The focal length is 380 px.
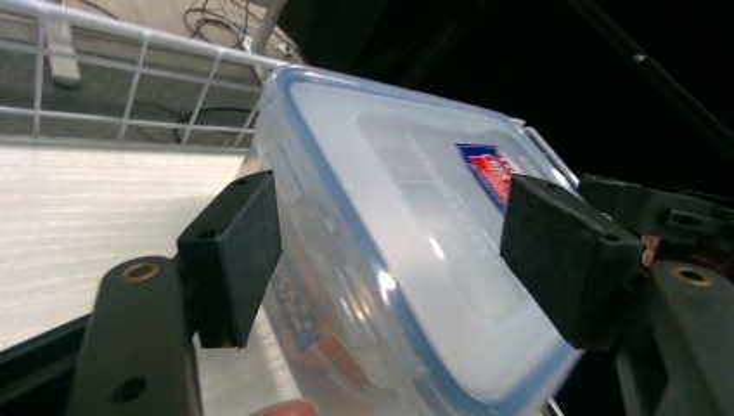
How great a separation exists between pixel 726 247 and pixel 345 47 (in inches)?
59.67

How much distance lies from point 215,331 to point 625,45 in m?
1.166

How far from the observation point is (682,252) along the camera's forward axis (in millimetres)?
223

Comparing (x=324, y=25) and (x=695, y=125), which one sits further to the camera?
(x=324, y=25)

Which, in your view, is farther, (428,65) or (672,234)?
(428,65)

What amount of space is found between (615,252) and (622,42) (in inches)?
44.31

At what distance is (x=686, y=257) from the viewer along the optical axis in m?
0.225

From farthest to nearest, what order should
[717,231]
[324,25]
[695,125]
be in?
[324,25], [695,125], [717,231]

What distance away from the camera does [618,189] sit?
0.243 meters

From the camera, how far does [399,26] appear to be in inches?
53.28

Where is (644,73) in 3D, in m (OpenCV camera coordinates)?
(0.676, -0.328, 0.907)

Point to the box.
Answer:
(416, 243)

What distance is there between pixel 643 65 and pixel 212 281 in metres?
1.149

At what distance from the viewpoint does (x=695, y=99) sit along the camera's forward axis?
85.9 centimetres

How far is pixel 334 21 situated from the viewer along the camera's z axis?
154.6cm

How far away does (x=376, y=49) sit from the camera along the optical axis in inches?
56.13

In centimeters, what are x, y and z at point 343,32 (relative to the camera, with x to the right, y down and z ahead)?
(-9.6, -71.6, 152.3)

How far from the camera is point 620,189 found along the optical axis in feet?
0.798
